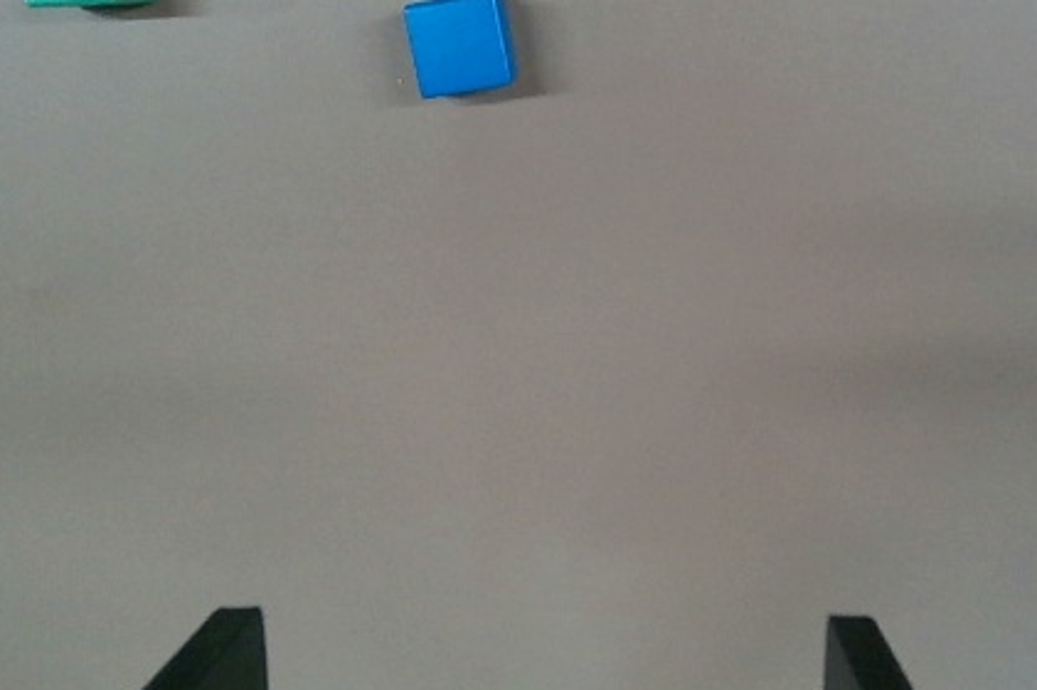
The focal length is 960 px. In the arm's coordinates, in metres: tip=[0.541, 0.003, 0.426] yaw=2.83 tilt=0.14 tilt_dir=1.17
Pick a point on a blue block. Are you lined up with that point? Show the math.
Blue block: at (461, 50)
Spot straight below the gripper: (603, 207)
Gap right in the image ≈ -0.073 m
Gap up in the image ≈ 0.093 m
Image right, in the arm's axes = (cos(yaw), sin(yaw)) = (cos(2.83), sin(2.83)) = (-0.952, 0.307)
Image up, in the arm's axes = (-sin(yaw), cos(yaw)) = (-0.307, -0.952)
Move = gap right × image right + gap up × image up = -0.073 × (-0.952, 0.307) + 0.093 × (-0.307, -0.952) = (0.041, -0.111) m
Target = tip + move = (0.541, 0.003) + (0.041, -0.111) = (0.582, -0.108) m
Distance to move = √(0.041² + (-0.111)²) = 0.118 m
Lined up (within 0.02 m)? 0.118 ≥ 0.02, so no
